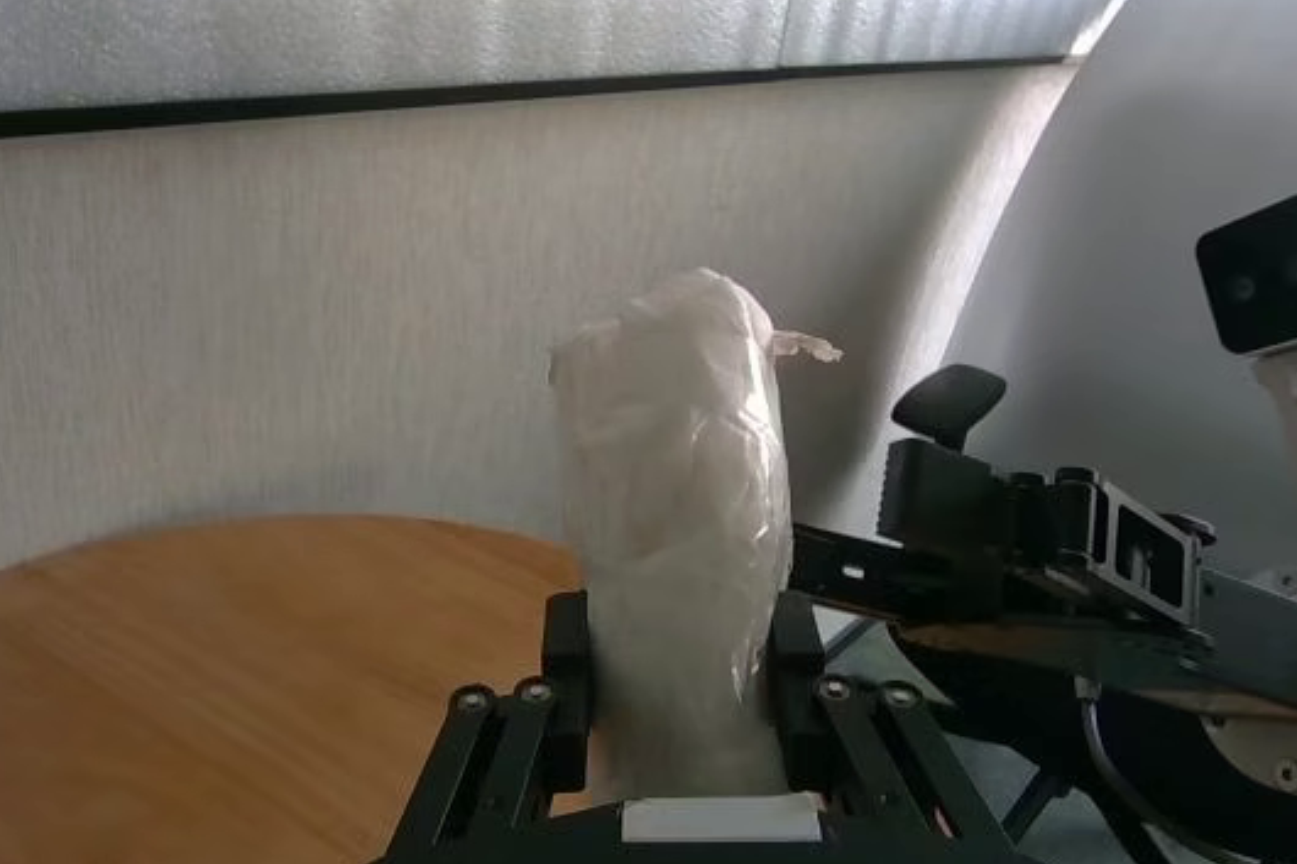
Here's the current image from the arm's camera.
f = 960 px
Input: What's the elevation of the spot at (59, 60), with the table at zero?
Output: 26.7 centimetres
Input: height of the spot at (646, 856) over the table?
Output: 27.7 centimetres
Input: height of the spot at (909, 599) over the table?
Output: 21.8 centimetres
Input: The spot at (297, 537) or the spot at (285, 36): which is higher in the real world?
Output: The spot at (285, 36)
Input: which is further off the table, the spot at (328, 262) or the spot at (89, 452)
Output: The spot at (328, 262)
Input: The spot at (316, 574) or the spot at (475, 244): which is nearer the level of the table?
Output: The spot at (316, 574)
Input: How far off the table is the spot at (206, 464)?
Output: 2.2 centimetres
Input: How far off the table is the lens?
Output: 36.9 centimetres
